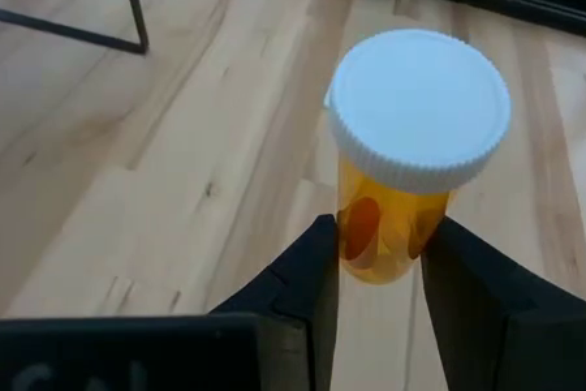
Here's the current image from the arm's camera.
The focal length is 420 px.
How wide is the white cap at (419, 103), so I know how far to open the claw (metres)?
0.024 metres

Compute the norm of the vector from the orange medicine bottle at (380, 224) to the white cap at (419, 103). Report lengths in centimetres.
2.7 centimetres

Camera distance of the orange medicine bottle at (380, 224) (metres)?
0.077 metres

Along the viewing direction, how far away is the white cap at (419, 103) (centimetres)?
5.9 centimetres

